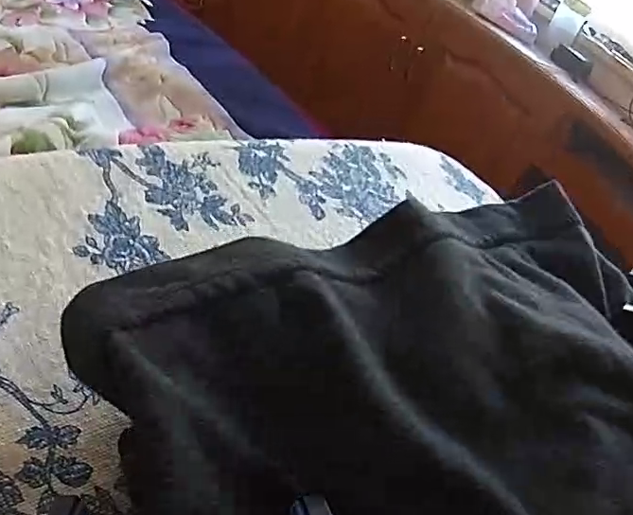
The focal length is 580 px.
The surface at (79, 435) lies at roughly 12.8cm from the camera.
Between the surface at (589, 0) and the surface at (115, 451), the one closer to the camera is the surface at (115, 451).
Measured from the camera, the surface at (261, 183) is 24.7cm away.
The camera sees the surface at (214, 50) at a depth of 102.5cm.
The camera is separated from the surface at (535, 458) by 13.1cm.
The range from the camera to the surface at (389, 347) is 14.0cm.
